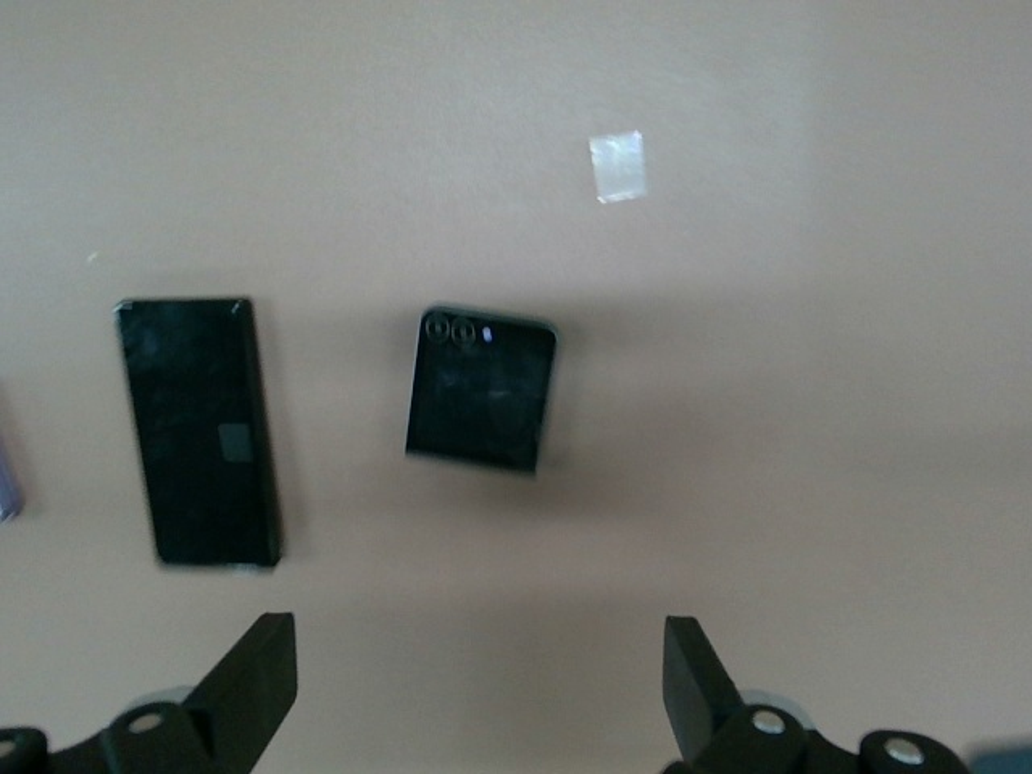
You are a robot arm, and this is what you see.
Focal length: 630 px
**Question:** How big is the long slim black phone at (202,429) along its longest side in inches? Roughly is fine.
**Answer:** 6

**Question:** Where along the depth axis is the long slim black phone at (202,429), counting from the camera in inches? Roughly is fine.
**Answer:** 13

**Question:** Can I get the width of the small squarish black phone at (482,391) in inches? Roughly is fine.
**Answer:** 3

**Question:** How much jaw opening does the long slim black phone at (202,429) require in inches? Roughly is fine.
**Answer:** 3

